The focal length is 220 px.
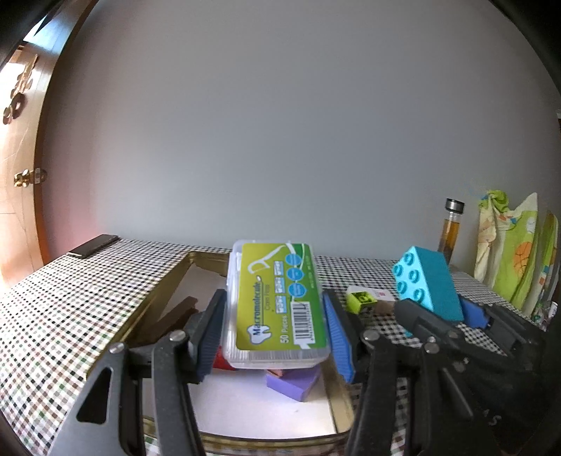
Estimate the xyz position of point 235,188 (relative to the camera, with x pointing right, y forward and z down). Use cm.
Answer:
(-9.4, 50.1, -12.4)

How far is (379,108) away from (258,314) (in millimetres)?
595

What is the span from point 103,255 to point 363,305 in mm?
529

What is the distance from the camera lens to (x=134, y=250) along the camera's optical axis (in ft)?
1.421

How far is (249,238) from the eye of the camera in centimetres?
53.7

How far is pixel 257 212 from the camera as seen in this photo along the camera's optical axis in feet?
1.705

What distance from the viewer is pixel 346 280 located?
0.414 metres

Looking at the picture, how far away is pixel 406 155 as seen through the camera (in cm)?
48.2

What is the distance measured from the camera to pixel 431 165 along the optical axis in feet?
1.605

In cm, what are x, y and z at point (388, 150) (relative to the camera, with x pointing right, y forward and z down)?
(30.6, 47.9, -23.9)

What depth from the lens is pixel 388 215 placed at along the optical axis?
0.529 meters

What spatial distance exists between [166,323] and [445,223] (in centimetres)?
68.4

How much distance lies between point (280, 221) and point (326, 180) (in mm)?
154

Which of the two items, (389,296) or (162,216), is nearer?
(389,296)

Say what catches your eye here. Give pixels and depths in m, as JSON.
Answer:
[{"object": "gold tray", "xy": [165, 291], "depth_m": 0.249}, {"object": "floss-pick box", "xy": [276, 302], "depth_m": 0.105}]

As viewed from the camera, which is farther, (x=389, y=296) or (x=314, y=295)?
(x=389, y=296)

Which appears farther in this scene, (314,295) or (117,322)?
(117,322)

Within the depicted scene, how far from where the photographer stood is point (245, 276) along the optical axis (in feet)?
0.376
